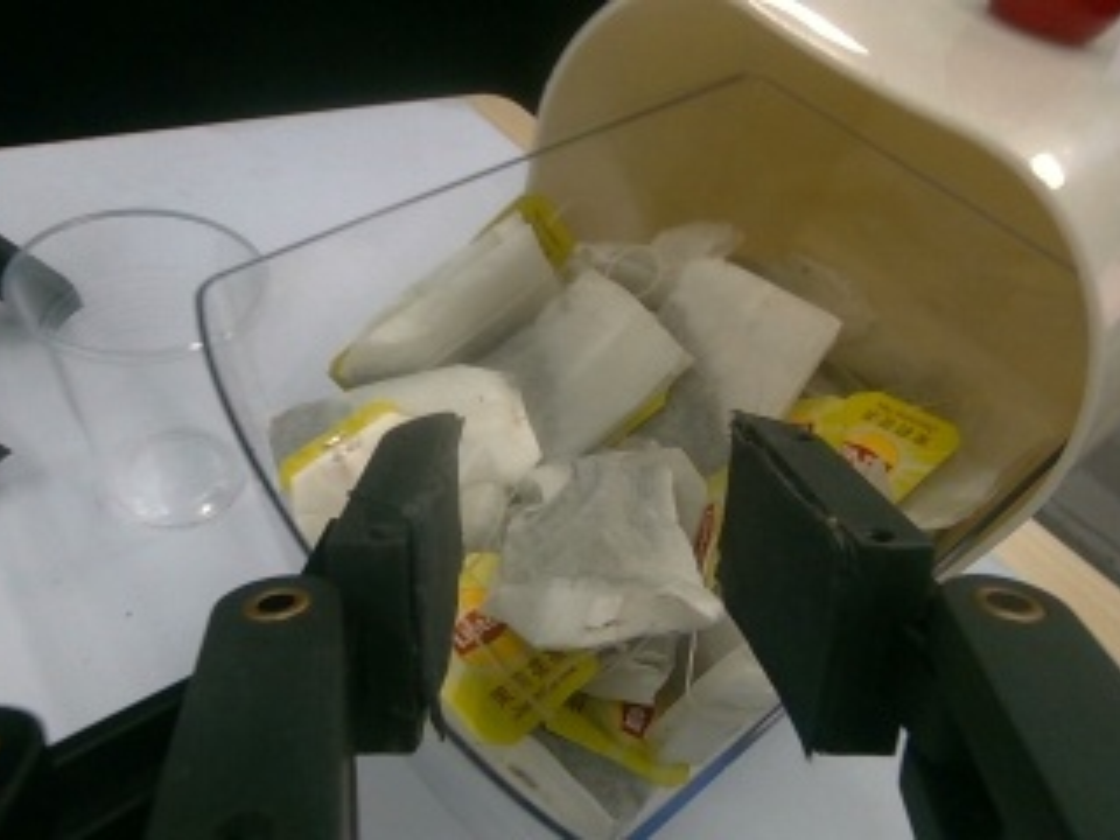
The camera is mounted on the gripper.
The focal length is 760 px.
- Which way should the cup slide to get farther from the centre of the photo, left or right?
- Left.
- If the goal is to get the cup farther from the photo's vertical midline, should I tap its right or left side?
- Right.
